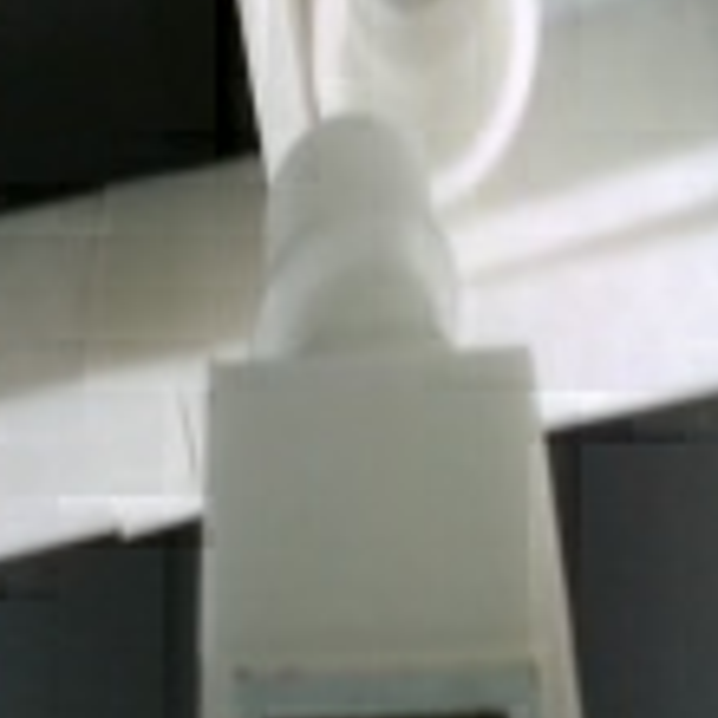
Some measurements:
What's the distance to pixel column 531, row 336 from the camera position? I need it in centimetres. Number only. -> 17.0
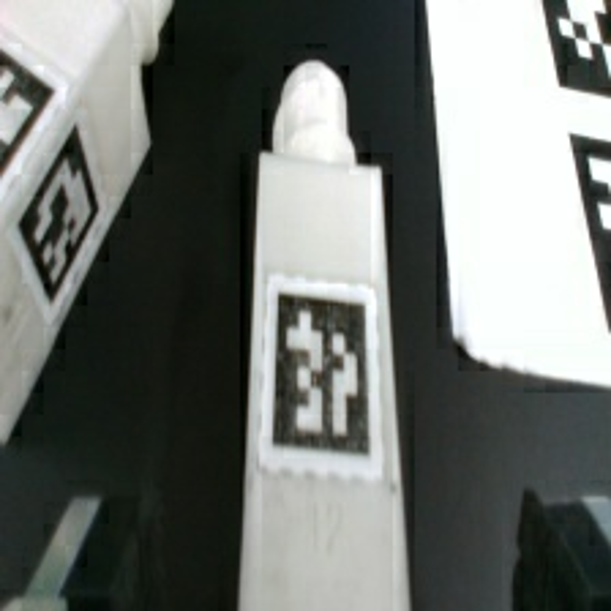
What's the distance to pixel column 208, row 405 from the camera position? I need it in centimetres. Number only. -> 11.5
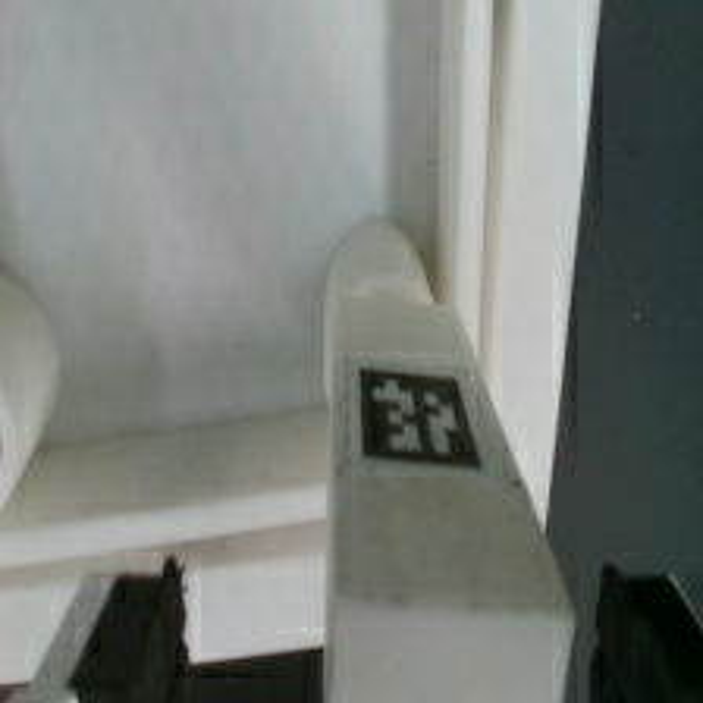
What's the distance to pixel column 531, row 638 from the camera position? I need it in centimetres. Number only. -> 7.0
